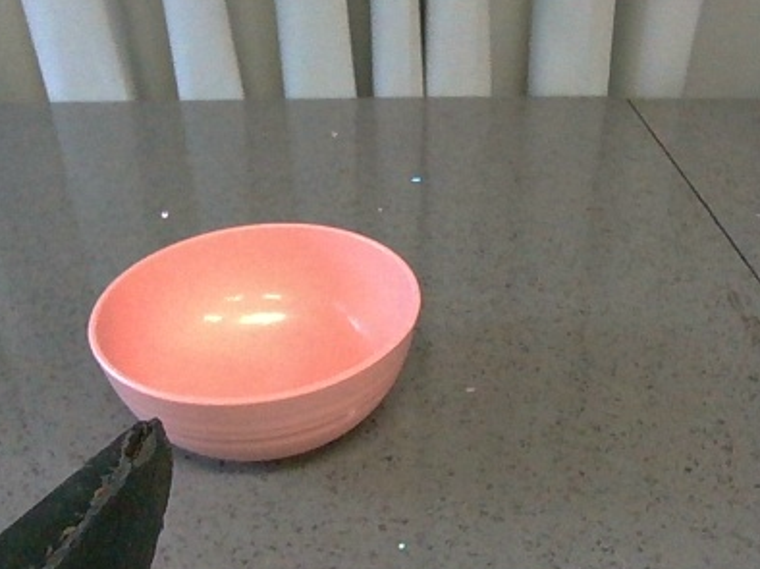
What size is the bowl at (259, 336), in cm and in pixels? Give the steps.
Actual size ≈ 12.0 cm
Edges: (89, 342), (409, 342)
Size in the image = 409 − 89 = 320 px
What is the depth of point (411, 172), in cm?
56.9
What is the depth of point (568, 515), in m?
0.29
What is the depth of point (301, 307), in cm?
38.4
